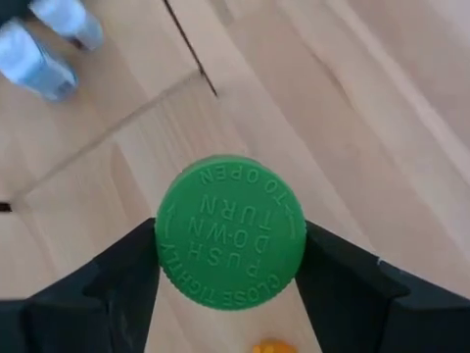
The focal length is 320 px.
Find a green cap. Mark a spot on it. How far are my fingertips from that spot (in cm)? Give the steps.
Where the fingertips would meet: at (229, 230), depth ~ 10.9 cm
Green cap: at (231, 226), depth ~ 9.3 cm
Ahead = object depth - fingertip depth = 9.3 - 10.9 = -1.6 cm
Right of the fingertips ~ -0.1 cm
Down from the fingertips ~ -0.4 cm
Distance = sqrt(ahead**2 + right**2 + down**2) = sqrt((-1.6)**2 + (-0.1)**2 + (-0.4)**2) = 1.7 cm
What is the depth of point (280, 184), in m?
0.091
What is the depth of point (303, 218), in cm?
9.2
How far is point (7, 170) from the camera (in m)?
0.338
